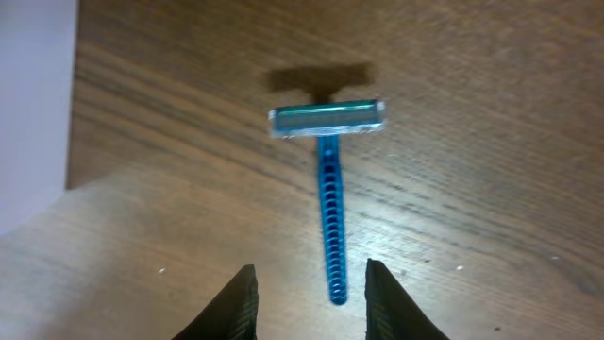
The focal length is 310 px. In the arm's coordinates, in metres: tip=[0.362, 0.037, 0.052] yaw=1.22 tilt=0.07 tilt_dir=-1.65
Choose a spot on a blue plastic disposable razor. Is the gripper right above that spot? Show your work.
Blue plastic disposable razor: at (330, 208)
Where the gripper would land: (308, 187)
Error right in the image ≈ 0.011 m
Error up in the image ≈ -0.006 m
Image right, in the arm's axes = (cos(yaw), sin(yaw)) = (cos(1.22), sin(1.22)) = (0.344, 0.939)
Image up, in the arm's axes = (-sin(yaw), cos(yaw)) = (-0.939, 0.344)
Move = error right · image right + error up · image up = 0.011 · (0.344, 0.939) + (-0.006) · (-0.939, 0.344) = (0.009, 0.008) m
Target = tip + move = (0.362, 0.037) + (0.009, 0.008) = (0.371, 0.045) m
Length of the move = √(0.009² + 0.008²) = 0.012 m
Lined up (within 0.02 m)? 0.012 < 0.02, so yes
